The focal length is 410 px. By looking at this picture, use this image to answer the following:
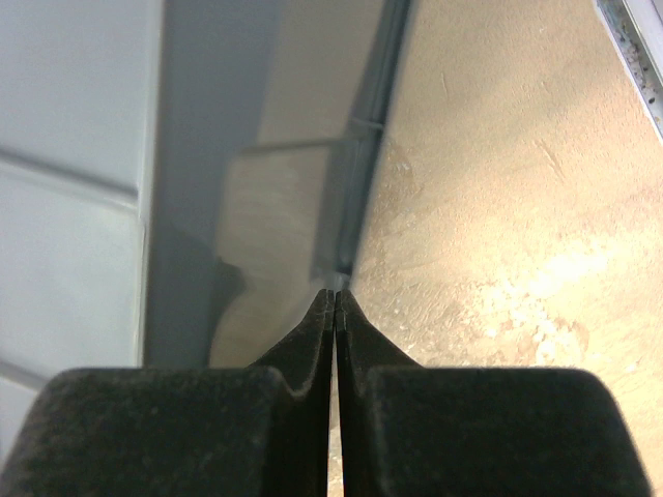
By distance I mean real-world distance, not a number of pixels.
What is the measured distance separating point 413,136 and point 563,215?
0.291 feet

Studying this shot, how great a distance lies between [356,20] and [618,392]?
250 mm

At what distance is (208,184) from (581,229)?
199 millimetres

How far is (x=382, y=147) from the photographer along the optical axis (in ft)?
0.726

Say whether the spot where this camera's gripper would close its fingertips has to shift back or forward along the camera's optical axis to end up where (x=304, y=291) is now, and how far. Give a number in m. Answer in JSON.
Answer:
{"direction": "forward", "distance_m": 0.095}

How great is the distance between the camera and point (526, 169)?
0.209 m

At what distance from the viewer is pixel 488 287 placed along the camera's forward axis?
0.230 m

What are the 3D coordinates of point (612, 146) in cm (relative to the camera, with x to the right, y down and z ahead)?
(13.5, -5.3, 19.8)

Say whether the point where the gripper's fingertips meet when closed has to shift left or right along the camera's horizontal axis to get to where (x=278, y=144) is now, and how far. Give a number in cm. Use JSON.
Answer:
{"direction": "left", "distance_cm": 3.1}

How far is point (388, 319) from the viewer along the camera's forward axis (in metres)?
0.249

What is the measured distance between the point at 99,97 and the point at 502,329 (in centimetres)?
26.1

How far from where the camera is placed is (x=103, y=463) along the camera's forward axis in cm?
3.0

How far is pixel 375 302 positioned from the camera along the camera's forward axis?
0.812 ft

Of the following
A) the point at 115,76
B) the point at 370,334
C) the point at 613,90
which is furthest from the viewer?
the point at 115,76

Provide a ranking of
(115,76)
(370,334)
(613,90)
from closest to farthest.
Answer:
(370,334)
(613,90)
(115,76)

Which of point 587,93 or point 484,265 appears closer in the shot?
point 587,93

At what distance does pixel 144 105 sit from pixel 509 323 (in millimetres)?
237

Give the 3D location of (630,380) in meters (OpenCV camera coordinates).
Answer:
(0.165, 0.071, 0.227)

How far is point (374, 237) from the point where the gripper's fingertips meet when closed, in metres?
0.093

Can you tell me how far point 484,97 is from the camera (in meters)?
0.204

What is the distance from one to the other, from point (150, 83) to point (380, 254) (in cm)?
15.7

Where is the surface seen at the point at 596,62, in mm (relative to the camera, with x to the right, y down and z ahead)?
(122, -91, 190)

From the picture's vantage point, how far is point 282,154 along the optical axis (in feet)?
0.713

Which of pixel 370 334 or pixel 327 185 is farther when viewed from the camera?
pixel 327 185

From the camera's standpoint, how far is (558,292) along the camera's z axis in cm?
22.2

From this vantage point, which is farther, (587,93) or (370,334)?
(587,93)

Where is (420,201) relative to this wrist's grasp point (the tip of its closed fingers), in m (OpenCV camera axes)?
(0.046, -0.045, 0.076)
